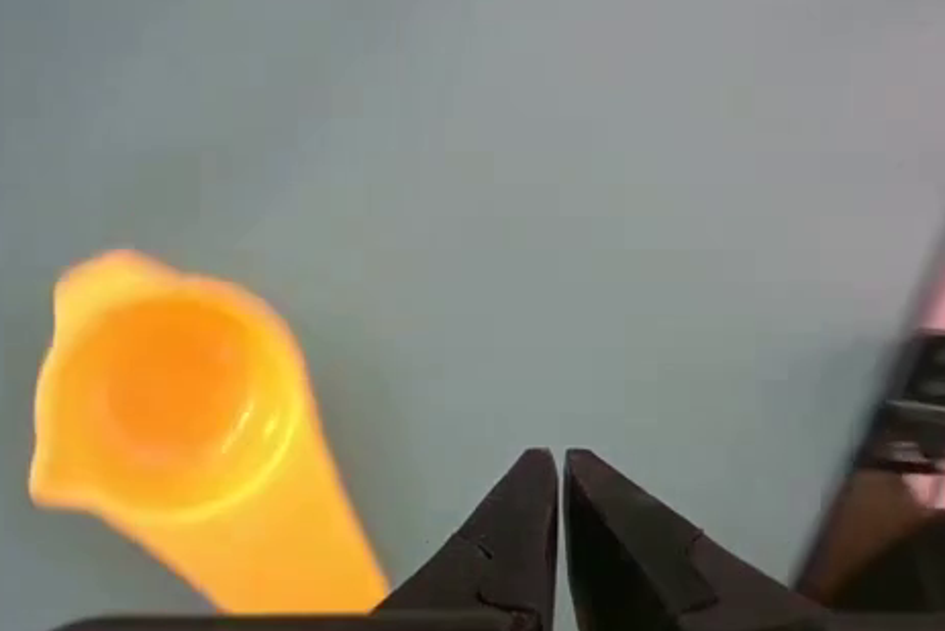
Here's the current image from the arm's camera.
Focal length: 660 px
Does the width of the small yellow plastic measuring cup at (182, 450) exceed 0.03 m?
Yes.
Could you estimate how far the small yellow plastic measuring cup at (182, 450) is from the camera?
About 15.8 cm from the camera.
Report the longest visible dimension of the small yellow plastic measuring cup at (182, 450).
Around 8.7 cm long.
